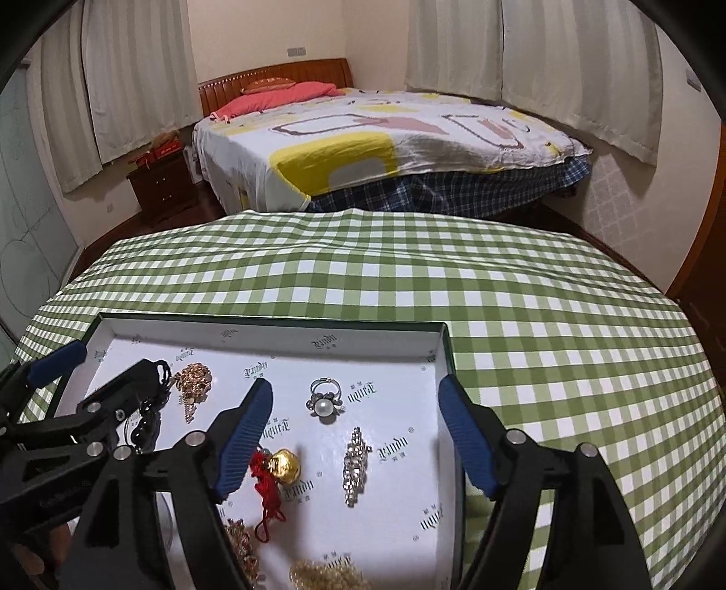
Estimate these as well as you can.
Operator: what depth is the checked tablecloth at <566, 345> at
Roughly is fine. Don't use digits.
Robot: eighteen centimetres
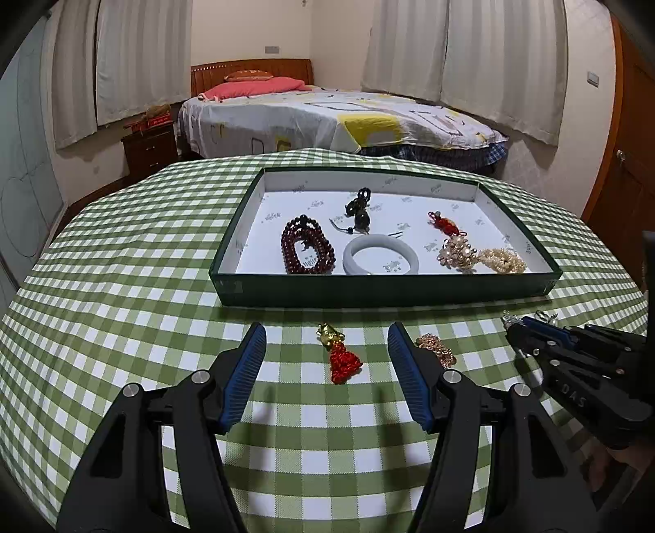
Operator: what depth is the point at <159, 394> at
Roughly is fine. Don't use digits.
Robot: seven centimetres
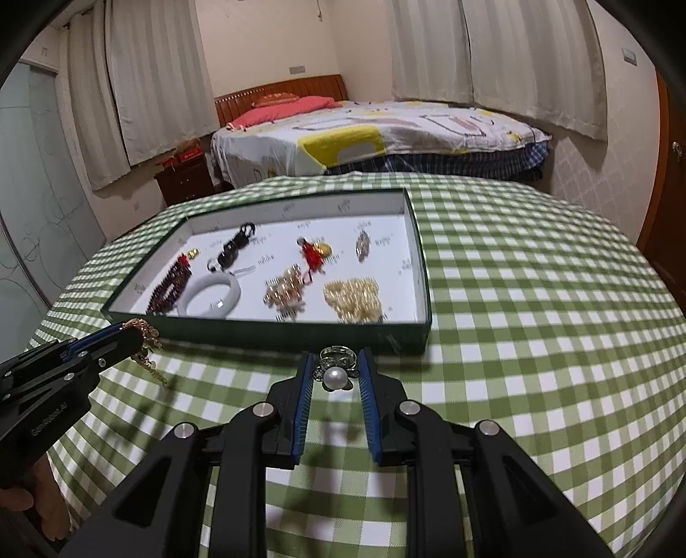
Operator: what depth is the point at <192, 465> at
Roughly is fine. Don't use digits.
Robot: five centimetres
